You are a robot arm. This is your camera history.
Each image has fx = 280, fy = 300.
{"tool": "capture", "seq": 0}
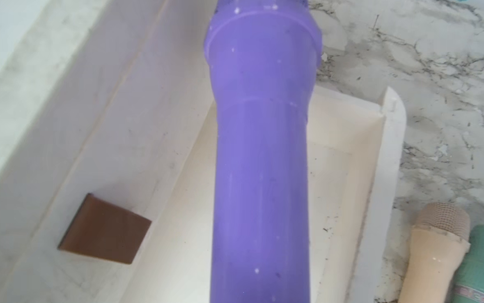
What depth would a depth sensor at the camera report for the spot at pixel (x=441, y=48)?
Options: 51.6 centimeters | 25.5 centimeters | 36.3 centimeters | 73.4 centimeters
36.3 centimeters
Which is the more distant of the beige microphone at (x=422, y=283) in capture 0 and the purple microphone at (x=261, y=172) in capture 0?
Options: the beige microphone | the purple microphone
the beige microphone
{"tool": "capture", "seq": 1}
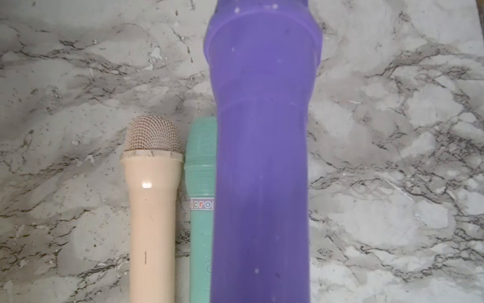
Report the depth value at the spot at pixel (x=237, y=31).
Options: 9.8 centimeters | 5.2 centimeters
9.8 centimeters
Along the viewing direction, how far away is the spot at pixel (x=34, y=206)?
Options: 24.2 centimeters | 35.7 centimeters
24.2 centimeters
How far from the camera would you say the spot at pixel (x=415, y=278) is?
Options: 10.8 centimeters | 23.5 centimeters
23.5 centimeters
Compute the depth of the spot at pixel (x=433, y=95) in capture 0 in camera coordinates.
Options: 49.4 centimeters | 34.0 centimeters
34.0 centimeters
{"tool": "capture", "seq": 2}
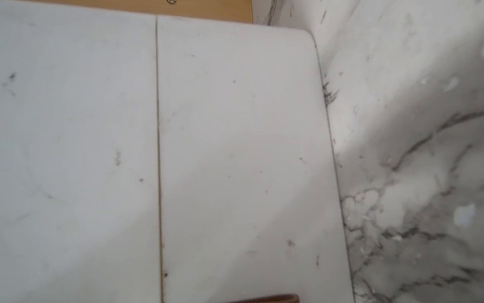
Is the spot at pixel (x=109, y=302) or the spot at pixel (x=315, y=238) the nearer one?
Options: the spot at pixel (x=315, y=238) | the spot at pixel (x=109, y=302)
the spot at pixel (x=109, y=302)
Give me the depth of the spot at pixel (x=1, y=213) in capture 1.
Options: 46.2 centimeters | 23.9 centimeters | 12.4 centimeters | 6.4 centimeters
23.9 centimeters
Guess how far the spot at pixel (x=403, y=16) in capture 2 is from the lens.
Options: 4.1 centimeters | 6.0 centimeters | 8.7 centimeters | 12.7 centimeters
8.7 centimeters
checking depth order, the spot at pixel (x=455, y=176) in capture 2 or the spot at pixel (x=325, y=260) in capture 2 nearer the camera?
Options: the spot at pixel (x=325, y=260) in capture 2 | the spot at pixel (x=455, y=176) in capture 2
the spot at pixel (x=455, y=176) in capture 2
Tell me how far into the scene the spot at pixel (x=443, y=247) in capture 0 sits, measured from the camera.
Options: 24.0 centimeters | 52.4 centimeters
24.0 centimeters
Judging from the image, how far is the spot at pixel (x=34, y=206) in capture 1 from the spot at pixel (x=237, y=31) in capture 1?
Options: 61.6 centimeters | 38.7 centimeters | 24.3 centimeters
24.3 centimeters
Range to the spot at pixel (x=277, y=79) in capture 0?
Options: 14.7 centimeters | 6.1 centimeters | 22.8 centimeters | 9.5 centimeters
9.5 centimeters
